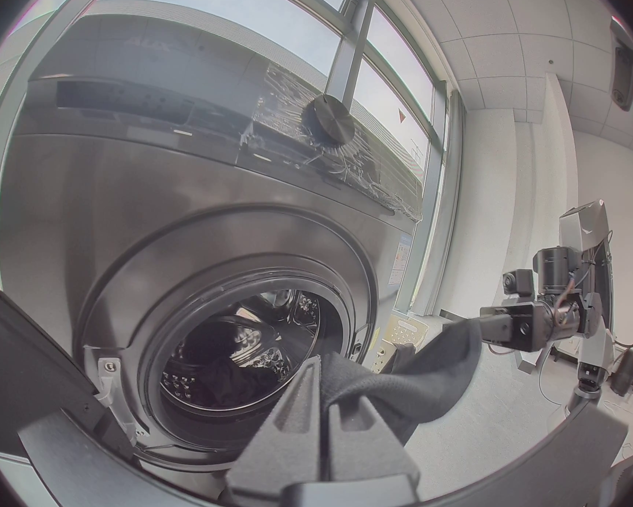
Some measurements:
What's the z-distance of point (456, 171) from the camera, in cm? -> About 173.9cm
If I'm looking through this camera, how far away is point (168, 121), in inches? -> About 4.0in
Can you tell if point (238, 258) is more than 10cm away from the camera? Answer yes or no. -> Yes
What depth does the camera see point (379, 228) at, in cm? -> About 29.3cm
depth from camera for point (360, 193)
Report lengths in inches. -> About 9.6in
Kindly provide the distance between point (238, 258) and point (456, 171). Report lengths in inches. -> About 96.4in
